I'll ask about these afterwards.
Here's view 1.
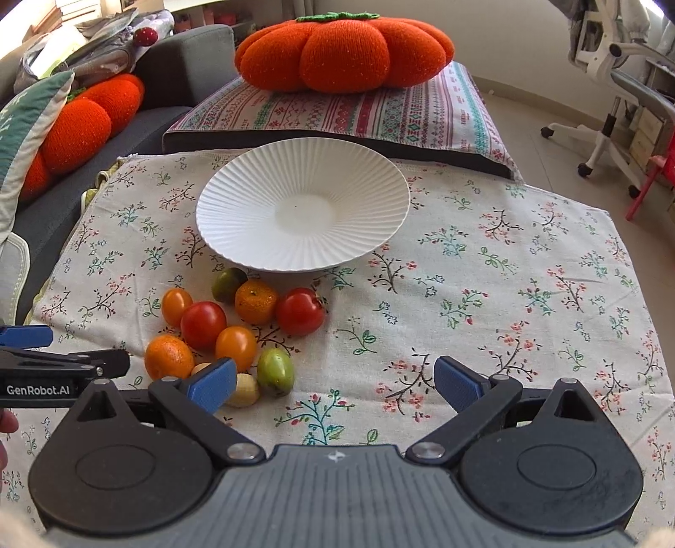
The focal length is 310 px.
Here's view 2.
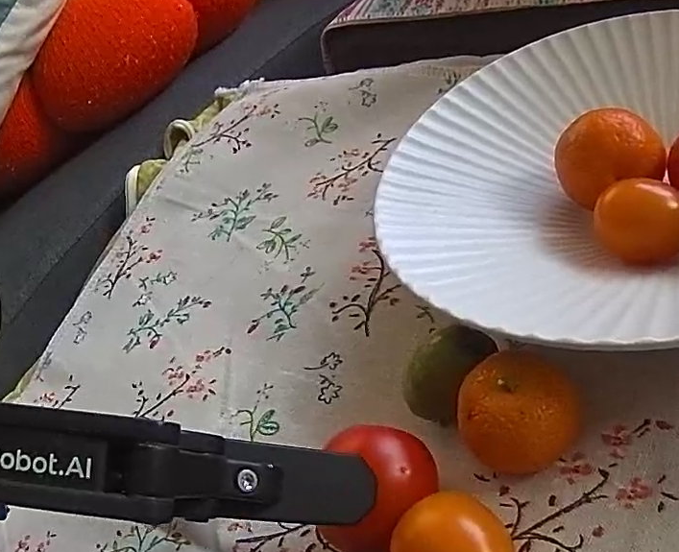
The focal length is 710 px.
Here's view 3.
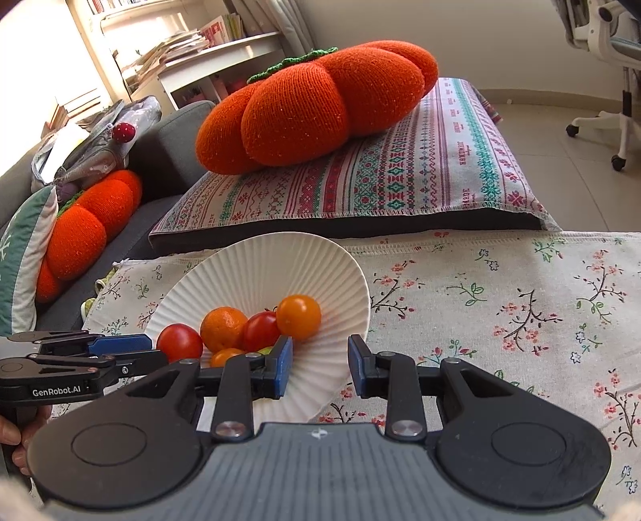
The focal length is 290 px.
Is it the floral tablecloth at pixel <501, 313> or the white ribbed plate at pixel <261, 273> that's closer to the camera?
floral tablecloth

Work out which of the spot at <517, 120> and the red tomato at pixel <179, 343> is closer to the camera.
red tomato at pixel <179, 343>

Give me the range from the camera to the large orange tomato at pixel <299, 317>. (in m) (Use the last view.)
0.206

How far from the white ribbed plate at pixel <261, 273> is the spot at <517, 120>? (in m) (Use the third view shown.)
1.586

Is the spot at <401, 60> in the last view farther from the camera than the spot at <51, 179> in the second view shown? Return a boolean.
false

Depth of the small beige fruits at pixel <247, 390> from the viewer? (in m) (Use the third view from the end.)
0.209

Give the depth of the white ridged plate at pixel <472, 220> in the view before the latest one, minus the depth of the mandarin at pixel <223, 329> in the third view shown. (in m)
0.043

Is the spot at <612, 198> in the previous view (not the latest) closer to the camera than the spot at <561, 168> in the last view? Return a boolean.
true

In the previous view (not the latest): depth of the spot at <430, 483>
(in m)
0.203

